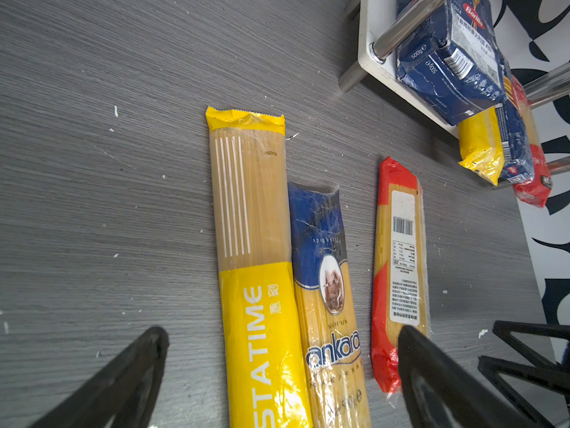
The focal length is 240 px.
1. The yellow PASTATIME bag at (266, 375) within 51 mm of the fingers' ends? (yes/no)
No.
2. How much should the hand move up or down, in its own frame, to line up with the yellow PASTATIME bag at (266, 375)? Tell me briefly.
You'd move 107 mm down.
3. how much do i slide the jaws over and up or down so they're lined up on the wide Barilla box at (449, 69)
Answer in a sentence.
To center the wide Barilla box on the tool axis, the gripper moves 218 mm right and 95 mm up.
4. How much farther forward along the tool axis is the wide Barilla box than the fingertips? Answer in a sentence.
The along-axis distance from the fingertips to the wide Barilla box works out to 275 mm.
